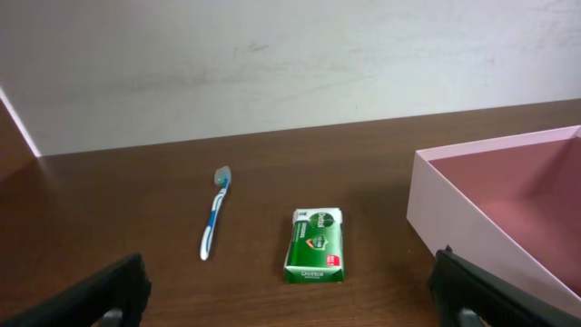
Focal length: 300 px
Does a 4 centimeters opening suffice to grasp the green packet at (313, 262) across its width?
No.
